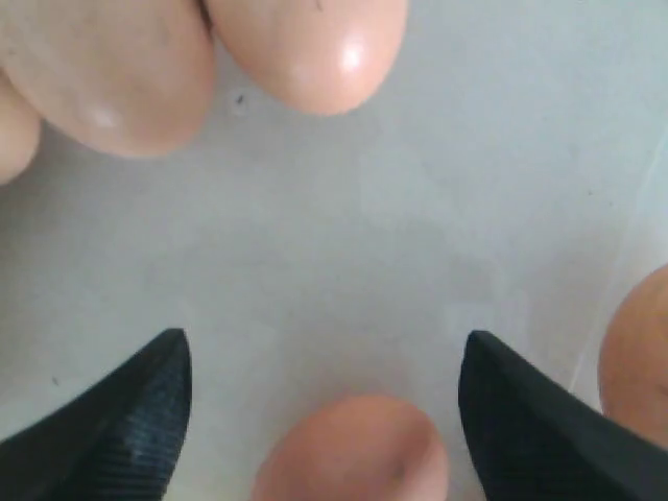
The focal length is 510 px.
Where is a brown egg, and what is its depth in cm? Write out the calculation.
Location: (320, 54)
Edges: (233, 57), (395, 57)
Apparent span = 395 - 233 = 162 px
Physical span ≈ 3.4 cm
Distance from the camera = focal length · physical span / apparent span = 510 · 3.4 / 162 = 10.7 cm
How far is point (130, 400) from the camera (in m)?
0.086
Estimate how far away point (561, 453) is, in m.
0.076
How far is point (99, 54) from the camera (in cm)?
9.4
